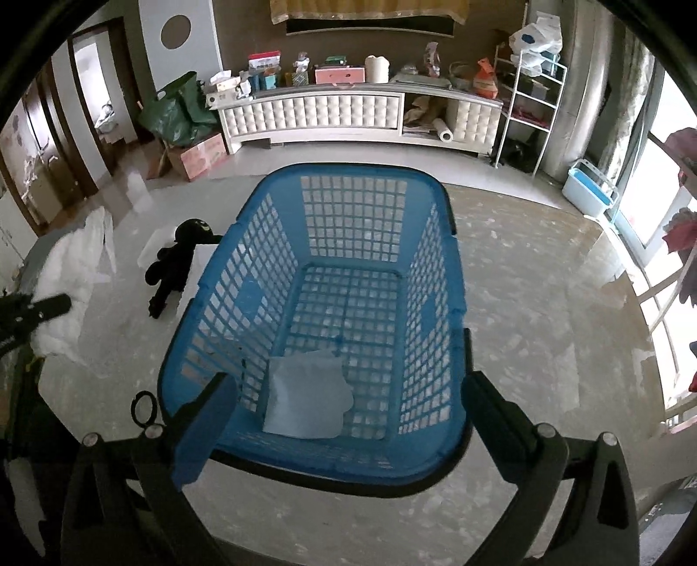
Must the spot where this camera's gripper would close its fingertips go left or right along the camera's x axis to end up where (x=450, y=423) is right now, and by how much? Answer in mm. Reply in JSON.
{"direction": "right", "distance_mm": 47}

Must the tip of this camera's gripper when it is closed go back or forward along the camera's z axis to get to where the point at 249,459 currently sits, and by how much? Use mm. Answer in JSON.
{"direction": "back", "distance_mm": 28}

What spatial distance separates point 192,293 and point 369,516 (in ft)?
0.97

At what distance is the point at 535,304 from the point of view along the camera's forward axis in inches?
11.37

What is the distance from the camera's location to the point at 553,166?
1.16 metres

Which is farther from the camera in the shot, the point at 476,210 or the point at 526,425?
the point at 476,210

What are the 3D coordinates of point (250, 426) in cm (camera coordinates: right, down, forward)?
(-8.6, 11.1, 19.9)

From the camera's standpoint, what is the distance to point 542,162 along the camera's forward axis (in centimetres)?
120.3

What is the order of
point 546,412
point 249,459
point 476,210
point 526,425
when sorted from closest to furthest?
point 526,425, point 249,459, point 546,412, point 476,210

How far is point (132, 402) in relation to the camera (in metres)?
0.23

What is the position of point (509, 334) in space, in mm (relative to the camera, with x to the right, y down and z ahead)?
(184, 43, 269)

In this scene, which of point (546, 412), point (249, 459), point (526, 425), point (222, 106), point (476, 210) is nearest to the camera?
point (526, 425)

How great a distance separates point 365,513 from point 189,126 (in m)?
1.83

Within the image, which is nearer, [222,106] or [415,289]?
[415,289]

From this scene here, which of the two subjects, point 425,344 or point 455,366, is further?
point 425,344

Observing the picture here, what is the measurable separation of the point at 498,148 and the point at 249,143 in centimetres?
161.2

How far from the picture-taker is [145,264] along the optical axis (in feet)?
1.10

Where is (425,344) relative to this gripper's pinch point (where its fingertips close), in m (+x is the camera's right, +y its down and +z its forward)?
(0.056, 0.000, 0.066)

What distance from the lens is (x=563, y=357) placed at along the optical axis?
245 mm

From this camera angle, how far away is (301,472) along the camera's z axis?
0.10 m

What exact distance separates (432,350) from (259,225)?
0.579 ft

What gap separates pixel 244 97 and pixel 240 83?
0.10m

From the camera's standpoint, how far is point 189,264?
11.93 inches

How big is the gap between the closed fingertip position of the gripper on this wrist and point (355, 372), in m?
0.13

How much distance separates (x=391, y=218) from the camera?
27.1 cm

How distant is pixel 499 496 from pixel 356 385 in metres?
0.19

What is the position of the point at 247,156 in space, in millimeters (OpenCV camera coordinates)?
(-642, -876, 1405)
